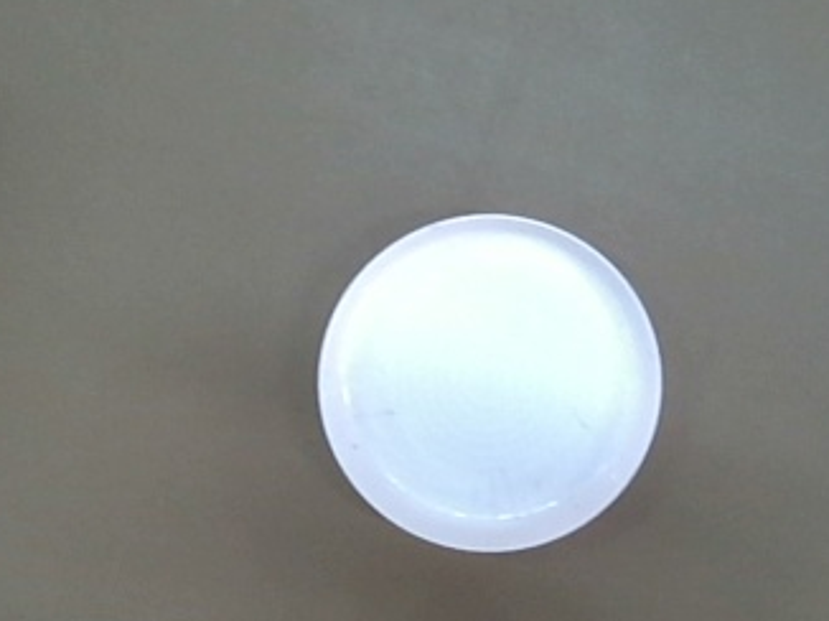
Compute the depth of the pale round plate @ <492, 370> in camera coordinates. Give it in m. A rough figure will do. 0.55
Could you tell me the width of the pale round plate @ <492, 370> in m? A rough figure will do. 0.19
